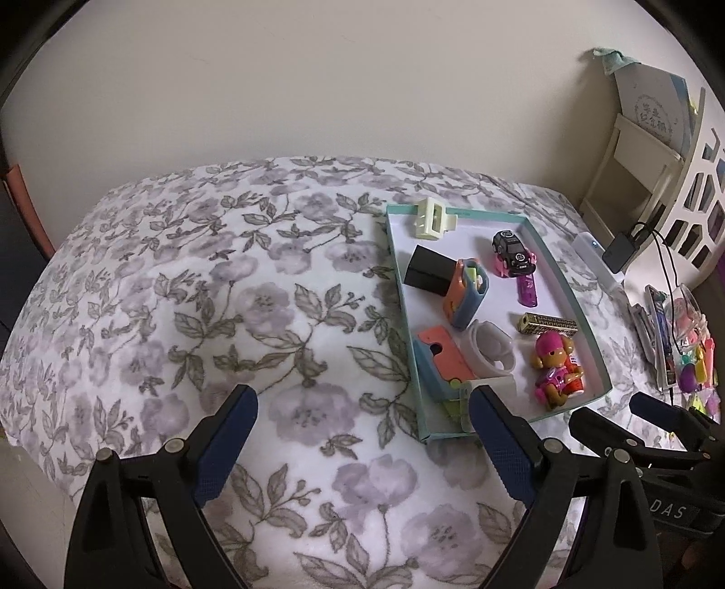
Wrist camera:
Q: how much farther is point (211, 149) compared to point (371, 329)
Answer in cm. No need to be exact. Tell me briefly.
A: Looks like 22cm.
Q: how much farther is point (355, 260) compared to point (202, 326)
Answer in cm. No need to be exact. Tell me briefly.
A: Looks like 6cm.
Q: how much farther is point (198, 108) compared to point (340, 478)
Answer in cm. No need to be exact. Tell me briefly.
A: Looks like 22cm.
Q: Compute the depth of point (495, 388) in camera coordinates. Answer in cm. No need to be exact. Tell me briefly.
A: Maybe 20cm.
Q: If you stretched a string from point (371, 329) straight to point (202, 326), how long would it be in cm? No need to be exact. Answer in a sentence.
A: They're about 19cm apart.
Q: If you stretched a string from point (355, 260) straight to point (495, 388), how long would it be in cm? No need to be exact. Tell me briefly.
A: Best guess: 22cm.
